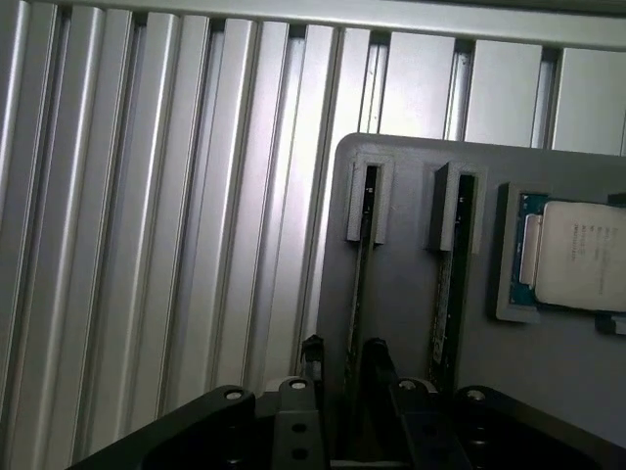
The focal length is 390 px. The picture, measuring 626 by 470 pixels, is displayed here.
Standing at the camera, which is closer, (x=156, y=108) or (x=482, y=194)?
(x=482, y=194)

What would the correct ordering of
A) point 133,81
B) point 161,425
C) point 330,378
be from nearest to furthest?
1. point 161,425
2. point 330,378
3. point 133,81

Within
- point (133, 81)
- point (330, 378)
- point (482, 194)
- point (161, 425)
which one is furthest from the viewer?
point (133, 81)

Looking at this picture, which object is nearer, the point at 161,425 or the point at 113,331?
the point at 161,425

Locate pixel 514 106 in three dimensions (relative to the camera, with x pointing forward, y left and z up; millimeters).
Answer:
(175, -93, 61)

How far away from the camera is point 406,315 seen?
17.1 centimetres

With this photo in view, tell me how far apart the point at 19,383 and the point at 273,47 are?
20.7cm

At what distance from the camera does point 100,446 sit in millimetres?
183

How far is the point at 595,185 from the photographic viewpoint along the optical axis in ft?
0.540

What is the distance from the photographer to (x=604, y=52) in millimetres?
173

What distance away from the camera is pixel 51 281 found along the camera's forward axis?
189mm

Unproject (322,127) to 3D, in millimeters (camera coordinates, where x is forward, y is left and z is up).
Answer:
(182, -5, 53)

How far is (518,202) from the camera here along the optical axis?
0.159 m

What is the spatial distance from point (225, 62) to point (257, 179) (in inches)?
2.34

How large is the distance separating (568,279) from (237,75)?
0.171 metres

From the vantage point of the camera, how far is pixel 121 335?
7.28 inches

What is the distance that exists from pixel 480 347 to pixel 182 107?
0.584 feet

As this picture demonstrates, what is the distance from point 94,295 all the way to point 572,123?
0.238 m

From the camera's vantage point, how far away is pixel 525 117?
0.571 ft

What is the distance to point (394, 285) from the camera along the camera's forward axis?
0.171 metres

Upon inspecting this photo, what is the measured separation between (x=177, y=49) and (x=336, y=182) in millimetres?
104

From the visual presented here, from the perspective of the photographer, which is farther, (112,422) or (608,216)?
(112,422)

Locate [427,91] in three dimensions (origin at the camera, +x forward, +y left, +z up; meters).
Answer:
(0.178, -0.054, 0.069)
